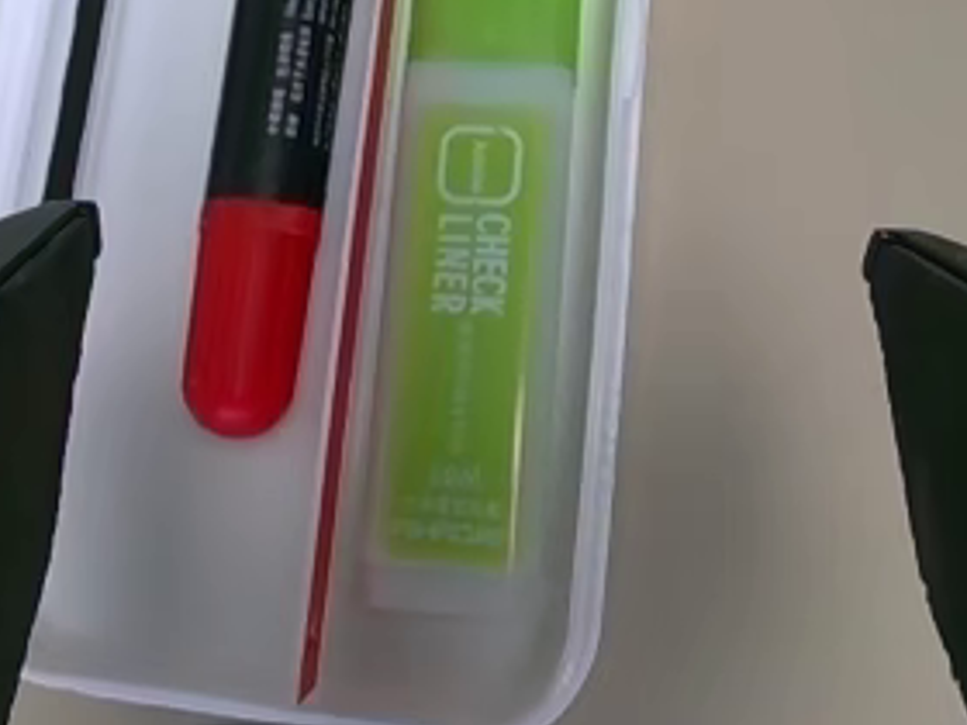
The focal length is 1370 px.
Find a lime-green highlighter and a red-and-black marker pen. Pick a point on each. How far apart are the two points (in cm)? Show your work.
Lime-green highlighter: pixel (478, 233), depth ~ 19.1 cm
Red-and-black marker pen: pixel (281, 46), depth ~ 20.0 cm
Gap in the image plane ~ 3.9 cm
Depth gap = 20.0 - 19.1 = 0.9 cm
Distance = sqrt(gap in the image plane**2 + depth gap**2) = sqrt(3.9**2 + 0.9**2) = 4.0 cm
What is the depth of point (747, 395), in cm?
19.3
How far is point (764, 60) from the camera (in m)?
0.205
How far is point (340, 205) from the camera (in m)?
0.203
